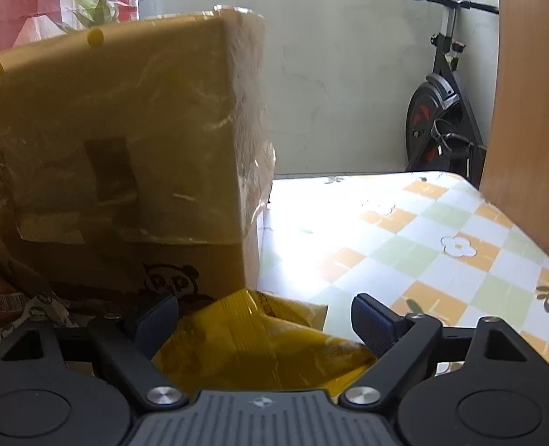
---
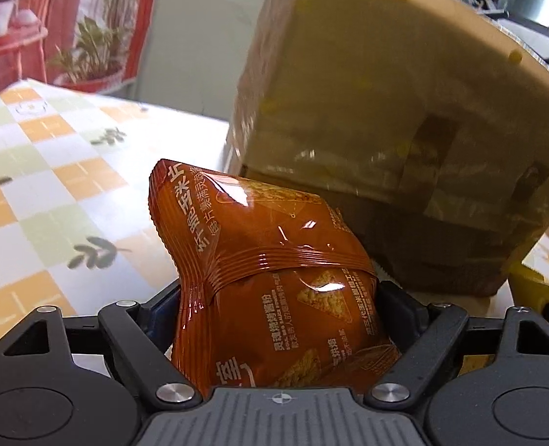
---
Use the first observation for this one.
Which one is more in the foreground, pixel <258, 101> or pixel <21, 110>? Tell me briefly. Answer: That's pixel <21, 110>.
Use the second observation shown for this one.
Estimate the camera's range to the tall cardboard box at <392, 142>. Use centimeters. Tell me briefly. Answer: It's 21.1 cm away.
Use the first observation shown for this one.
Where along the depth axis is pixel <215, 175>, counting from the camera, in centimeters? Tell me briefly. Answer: Pixel <215, 175> sits about 17.9 cm away.
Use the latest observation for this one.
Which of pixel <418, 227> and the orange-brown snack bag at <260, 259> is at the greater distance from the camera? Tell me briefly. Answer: The more distant is pixel <418, 227>.
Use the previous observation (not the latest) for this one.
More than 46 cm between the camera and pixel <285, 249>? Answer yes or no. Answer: no
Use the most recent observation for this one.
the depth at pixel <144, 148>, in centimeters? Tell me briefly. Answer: Roughly 36.1 cm.
